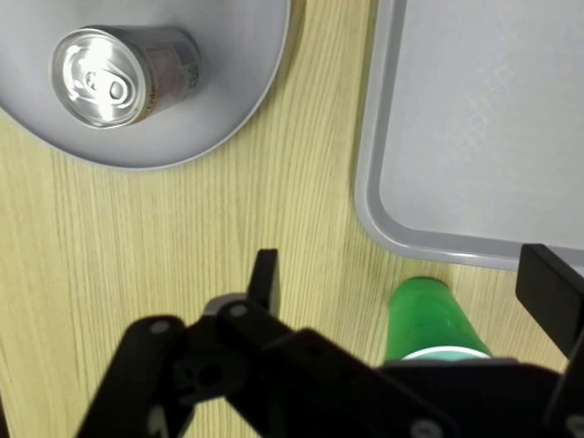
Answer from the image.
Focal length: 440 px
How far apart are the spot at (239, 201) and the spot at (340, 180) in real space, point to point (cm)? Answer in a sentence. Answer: In the real scene, the spot at (239, 201) and the spot at (340, 180) are separated by 8.9 centimeters, point to point.
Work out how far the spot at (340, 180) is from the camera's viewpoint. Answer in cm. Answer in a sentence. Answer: The spot at (340, 180) has a depth from the camera of 36.5 centimeters.
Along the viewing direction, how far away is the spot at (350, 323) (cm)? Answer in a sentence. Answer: Relative to the camera, the spot at (350, 323) sits at a depth of 41.6 centimeters.
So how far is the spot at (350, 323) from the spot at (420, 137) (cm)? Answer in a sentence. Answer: The real-world distance between the spot at (350, 323) and the spot at (420, 137) is approximately 18.4 centimeters.
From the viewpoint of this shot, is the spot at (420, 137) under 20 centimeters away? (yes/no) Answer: no
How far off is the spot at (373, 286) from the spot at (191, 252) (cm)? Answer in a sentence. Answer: Taking depth into account, the spot at (191, 252) and the spot at (373, 286) are 16.8 centimeters apart.
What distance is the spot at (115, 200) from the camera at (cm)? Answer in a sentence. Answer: The spot at (115, 200) appears at a camera distance of 40.0 centimeters.
